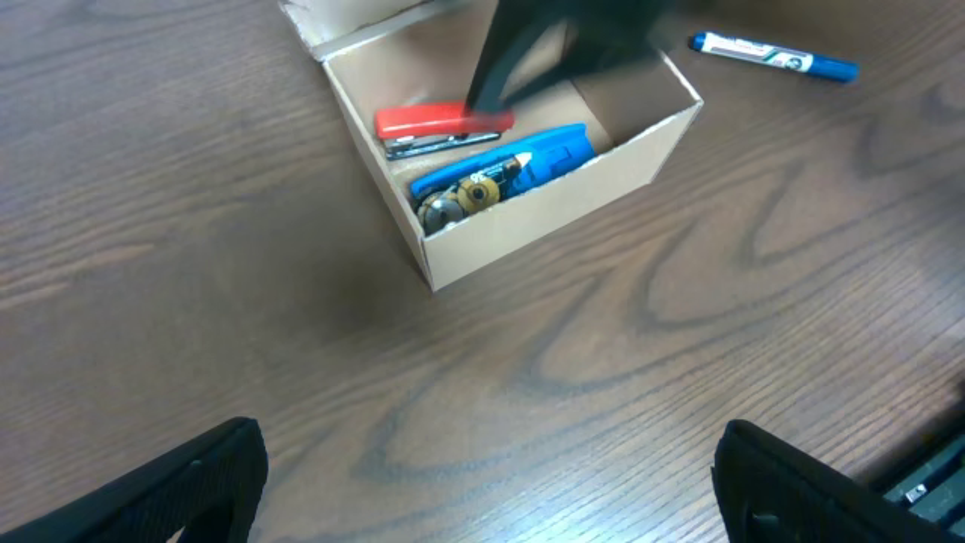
Getting the TCP in line with the box at pixel <397, 47> takes 6 centimetres left and 6 centimetres up.
